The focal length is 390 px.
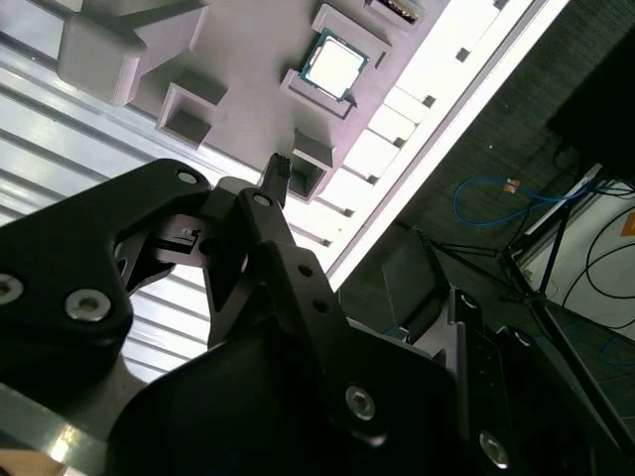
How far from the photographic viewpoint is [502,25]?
280 mm

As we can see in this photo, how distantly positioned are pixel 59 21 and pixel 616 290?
66.97 inches

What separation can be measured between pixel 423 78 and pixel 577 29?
3.400 ft

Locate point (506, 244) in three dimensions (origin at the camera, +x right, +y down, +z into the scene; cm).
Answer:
(69.3, 3.1, 142.6)

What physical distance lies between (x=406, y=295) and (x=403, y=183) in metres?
0.23

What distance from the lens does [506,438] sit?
0.07 metres

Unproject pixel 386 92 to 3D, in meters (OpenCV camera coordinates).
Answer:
(0.054, -0.110, 0.300)

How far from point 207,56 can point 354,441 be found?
0.958ft

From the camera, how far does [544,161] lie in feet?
4.06

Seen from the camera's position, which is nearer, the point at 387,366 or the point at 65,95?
the point at 387,366

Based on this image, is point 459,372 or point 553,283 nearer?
point 459,372

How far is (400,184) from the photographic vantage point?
352 mm

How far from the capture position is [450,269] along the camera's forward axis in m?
1.49

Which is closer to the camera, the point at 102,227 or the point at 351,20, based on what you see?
the point at 102,227

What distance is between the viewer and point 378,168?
1.125 ft

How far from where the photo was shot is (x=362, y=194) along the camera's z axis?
14.13 inches

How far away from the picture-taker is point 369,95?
30.1 centimetres
